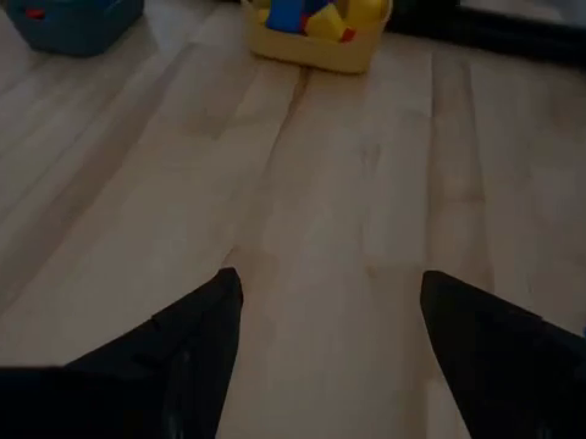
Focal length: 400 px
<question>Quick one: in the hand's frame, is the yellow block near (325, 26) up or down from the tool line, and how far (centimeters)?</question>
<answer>10.9 cm up</answer>
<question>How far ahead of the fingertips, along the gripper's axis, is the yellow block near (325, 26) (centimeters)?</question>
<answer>approximately 35.7 cm</answer>
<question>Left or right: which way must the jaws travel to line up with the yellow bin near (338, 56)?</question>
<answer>right</answer>
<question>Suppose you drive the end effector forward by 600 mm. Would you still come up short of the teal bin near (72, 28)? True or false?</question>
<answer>false</answer>
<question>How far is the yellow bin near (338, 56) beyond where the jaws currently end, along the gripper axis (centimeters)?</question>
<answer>approximately 34.4 cm</answer>
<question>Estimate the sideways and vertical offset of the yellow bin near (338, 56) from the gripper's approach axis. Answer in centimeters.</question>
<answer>2.6 cm to the right and 7.8 cm up</answer>
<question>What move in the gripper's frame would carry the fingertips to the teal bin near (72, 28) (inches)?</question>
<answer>9.2 in to the left, 4.1 in up and 12.8 in forward</answer>
